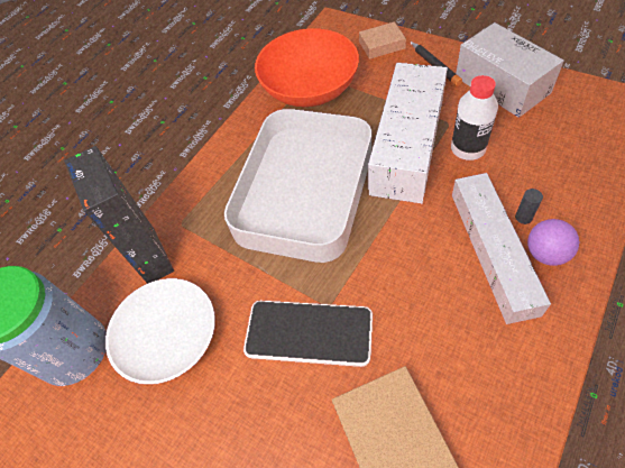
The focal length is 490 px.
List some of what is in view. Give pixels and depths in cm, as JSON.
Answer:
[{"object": "bowl", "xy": [306, 66], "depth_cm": 85.1}, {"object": "box", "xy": [406, 132], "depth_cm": 66.3}, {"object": "tray", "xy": [301, 185], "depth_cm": 71.8}, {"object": "cylinder", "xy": [529, 205], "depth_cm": 61.5}]

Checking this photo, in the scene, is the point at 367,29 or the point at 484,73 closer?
the point at 484,73

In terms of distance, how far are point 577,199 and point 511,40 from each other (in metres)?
0.27

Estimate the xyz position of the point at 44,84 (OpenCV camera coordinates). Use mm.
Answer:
(-1172, -653, 2163)

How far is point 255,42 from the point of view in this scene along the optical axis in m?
2.17

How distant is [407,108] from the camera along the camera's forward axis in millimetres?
687

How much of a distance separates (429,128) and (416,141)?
3.0 cm

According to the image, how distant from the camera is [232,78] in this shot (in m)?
2.05

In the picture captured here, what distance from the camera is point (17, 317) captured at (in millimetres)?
482

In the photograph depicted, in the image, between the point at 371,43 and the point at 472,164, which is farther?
the point at 371,43

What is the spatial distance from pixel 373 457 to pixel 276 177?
15.86 inches

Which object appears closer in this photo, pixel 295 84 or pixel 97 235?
pixel 295 84

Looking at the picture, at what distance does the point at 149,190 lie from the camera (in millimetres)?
1774

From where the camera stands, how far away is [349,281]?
0.63 m

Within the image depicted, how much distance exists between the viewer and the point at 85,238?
1690mm

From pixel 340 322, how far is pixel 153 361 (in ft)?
0.76

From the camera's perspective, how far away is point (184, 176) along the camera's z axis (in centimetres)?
75.7

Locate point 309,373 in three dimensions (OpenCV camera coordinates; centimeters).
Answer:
(-0.4, 16.2, 57.4)
